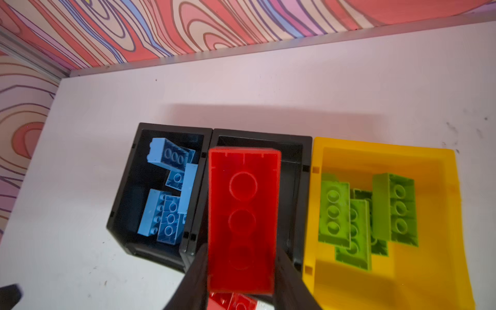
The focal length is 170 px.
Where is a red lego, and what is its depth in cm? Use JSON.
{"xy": [243, 169], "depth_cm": 7.8}
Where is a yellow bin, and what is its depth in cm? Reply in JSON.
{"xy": [421, 278], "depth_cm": 16.9}
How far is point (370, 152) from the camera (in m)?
0.182
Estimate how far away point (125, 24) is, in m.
0.356
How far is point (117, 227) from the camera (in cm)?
24.3
